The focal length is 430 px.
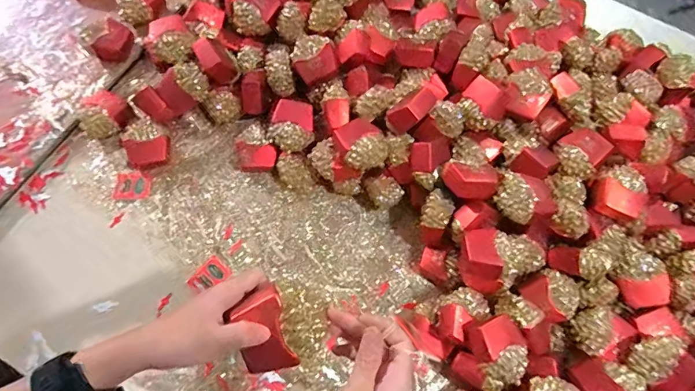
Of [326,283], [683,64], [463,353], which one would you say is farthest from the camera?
[683,64]

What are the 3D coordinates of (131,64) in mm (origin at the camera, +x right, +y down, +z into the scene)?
(-400, -243, 791)

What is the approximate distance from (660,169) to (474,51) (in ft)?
1.141

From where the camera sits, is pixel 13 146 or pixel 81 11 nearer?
pixel 13 146

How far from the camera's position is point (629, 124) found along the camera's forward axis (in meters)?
0.711

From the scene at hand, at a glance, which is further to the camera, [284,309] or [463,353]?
[463,353]

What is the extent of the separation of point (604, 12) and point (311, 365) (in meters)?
0.986

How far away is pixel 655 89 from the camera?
774mm

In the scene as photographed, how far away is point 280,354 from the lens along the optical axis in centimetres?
36.4

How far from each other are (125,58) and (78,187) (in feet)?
0.830

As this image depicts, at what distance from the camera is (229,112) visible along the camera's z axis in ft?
2.473

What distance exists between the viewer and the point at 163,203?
0.709m

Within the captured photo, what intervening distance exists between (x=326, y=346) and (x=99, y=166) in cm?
48.5

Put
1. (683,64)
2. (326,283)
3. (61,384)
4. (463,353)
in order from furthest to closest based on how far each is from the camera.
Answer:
1. (683,64)
2. (326,283)
3. (463,353)
4. (61,384)

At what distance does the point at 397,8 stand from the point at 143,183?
58.3cm

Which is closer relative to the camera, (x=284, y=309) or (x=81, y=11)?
(x=284, y=309)

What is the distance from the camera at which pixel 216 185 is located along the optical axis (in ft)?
2.390

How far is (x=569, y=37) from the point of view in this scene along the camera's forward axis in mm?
795

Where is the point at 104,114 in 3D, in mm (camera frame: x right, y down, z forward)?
(-412, -138, 725)

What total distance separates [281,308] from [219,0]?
2.214ft

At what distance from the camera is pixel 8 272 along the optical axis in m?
0.659

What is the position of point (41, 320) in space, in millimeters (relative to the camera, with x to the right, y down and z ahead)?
(-464, 189, 648)

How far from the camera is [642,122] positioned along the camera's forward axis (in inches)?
28.23
